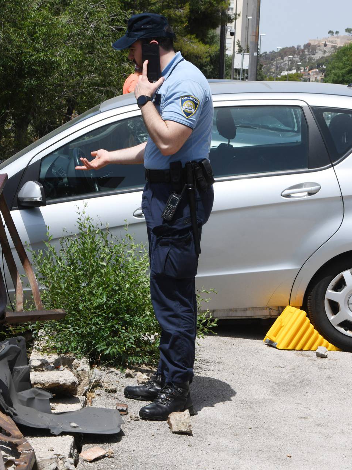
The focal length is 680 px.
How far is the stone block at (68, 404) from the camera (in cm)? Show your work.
Edges: (50, 406), (86, 401)
Actual size: about 19.5 cm
Size in pixels = sqrt((86 - 50)^2 + (406 - 401)^2) = 36 px
Depth = focal length * actual size / size in pixels = 680 * 19.5 / 36 = 368.3 cm
